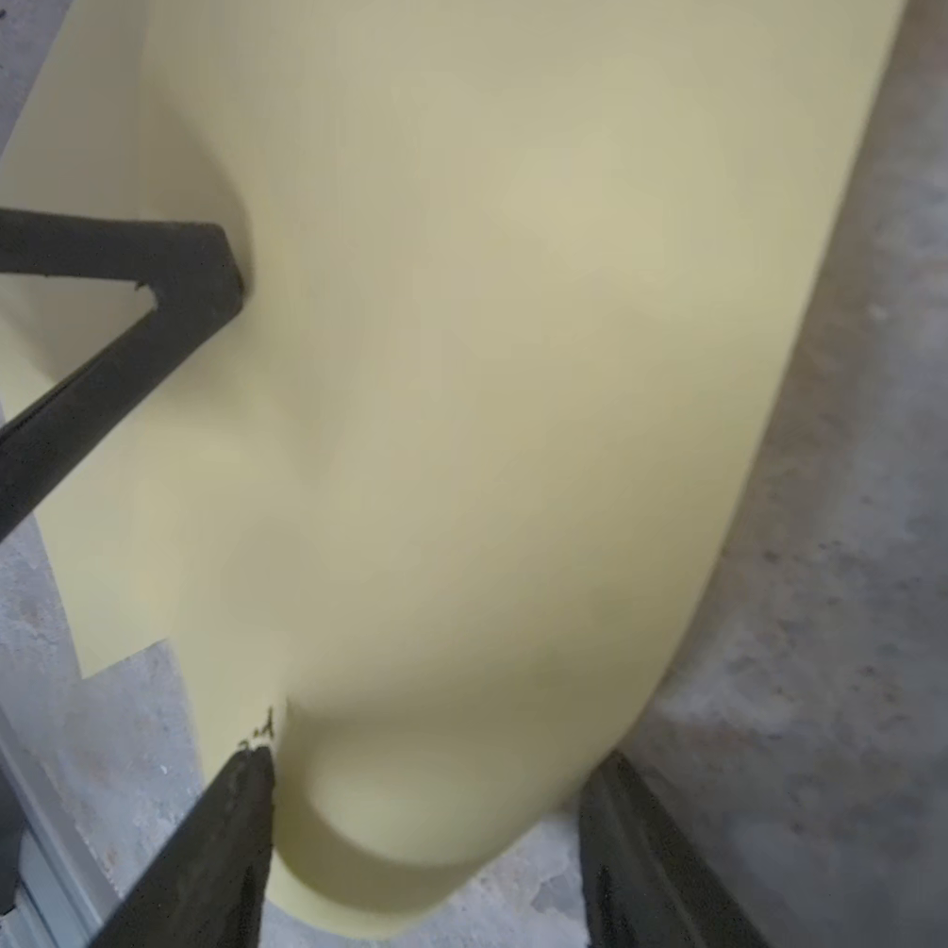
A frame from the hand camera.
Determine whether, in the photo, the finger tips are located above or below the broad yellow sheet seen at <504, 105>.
below
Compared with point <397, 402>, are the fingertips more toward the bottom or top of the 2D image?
bottom
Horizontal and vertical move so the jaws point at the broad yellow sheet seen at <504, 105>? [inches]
0.4 inches to the right / 3.3 inches up
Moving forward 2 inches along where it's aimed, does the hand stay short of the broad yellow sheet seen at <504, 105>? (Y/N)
N
